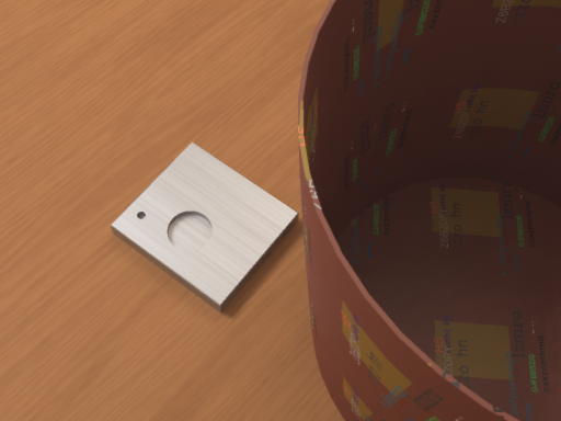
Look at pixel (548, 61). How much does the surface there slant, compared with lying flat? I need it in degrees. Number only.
84

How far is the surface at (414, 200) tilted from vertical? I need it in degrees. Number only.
90

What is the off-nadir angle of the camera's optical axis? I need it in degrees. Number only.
28

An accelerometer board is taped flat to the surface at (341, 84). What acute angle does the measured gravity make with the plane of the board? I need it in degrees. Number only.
5

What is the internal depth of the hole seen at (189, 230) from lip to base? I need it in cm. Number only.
0.4

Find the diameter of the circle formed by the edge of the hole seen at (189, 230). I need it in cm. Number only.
2.2

